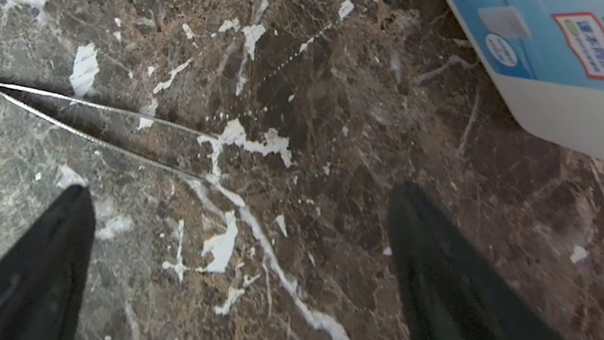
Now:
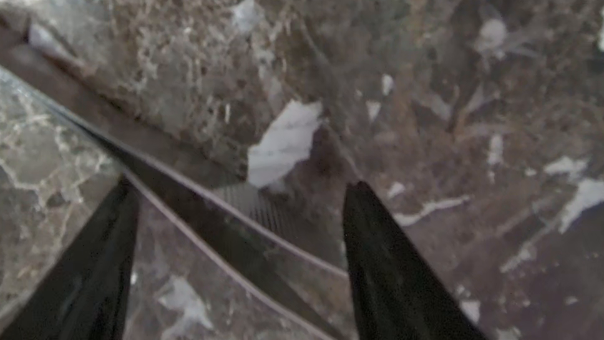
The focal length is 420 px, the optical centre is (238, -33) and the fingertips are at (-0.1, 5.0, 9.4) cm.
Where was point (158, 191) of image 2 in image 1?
[29, 102]
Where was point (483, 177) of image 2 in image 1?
[191, 46]
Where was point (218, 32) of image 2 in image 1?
[33, 30]
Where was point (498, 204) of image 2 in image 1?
[208, 57]
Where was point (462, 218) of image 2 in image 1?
[194, 72]
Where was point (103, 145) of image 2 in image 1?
out of view
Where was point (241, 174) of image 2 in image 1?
[71, 92]
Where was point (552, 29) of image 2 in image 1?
out of view
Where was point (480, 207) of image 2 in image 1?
[200, 62]
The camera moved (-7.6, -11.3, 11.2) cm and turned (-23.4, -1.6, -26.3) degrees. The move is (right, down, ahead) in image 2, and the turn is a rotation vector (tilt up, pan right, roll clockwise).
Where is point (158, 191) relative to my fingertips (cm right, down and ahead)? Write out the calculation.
Match in image 1: (29, 102)
Lens distortion: small
Without the rotation = (29, 102) rotated by (23.4, 1.6, 26.3) degrees = (44, -171)
Disparity in y = -171 - 191 = -362 px
Pixels from centre = -171 - (-33) = -138 px
Depth = (focal length * move down - pixels from centre * move ahead) / disparity = (420 * (-11.3) - (-138) * 11.2) / (-362) = (-4746 - (-1545.6)) / (-362) = -3200.4 / (-362) = 8.8 cm
Right of the camera ~ -1.7 cm
Down from the camera ~ 4.4 cm
From the fingertips = (right, down, depth) - fingertips = (-1.7, 4.4, 8.8) - (-0.1, 5.0, 9.4) = (-1.6, -0.6, -0.6) cm
Would closing now pinch that exact spot? yes
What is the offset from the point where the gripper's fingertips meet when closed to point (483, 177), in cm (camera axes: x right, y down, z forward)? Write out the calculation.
Match in image 1: (191, 46)
Lens distortion: small
Without the rotation = (191, 46) rotated by (23.4, 1.6, 26.3) degrees = (211, -149)
Disparity in y = -149 - 177 = -326 px
Pixels from centre = -149 - (-33) = -116 px
Depth = (focal length * move down - pixels from centre * move ahead) / disparity = (420 * (-11.3) - (-116) * 11.2) / (-326) = (-4746 - (-1299.2)) / (-326) = -3446.8 / (-326) = 10.6 cm
Right of the camera ~ 6.2 cm
Down from the camera ~ 5.0 cm
From the fingertips = (right, down, depth) - fingertips = (6.2, 5.0, 10.6) - (-0.1, 5.0, 9.4) = (6.3, 0.0, 1.2) cm
Would closing now pinch that exact spot? no
